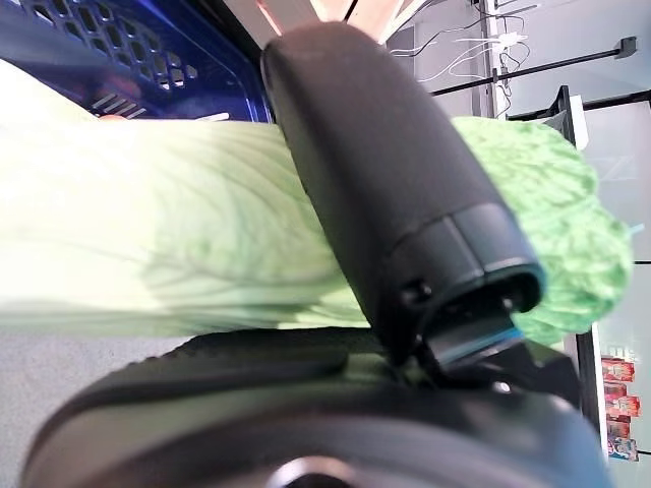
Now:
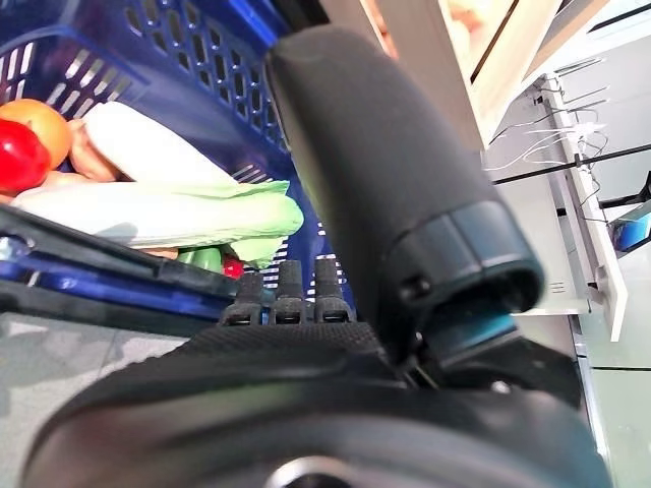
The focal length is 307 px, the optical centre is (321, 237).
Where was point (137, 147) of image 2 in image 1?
out of view
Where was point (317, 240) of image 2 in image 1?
hidden
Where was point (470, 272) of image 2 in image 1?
on the gripper
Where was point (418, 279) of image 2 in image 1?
on the gripper
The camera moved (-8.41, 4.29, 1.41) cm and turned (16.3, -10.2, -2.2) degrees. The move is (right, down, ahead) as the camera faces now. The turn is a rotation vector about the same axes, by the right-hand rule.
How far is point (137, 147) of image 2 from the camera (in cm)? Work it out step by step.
In image 1: out of view, so can't triangulate
Depth by eye ≈ 36.3 cm
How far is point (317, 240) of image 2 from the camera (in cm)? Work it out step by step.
In image 1: hidden, so can't triangulate
Depth by eye ≈ 47.1 cm
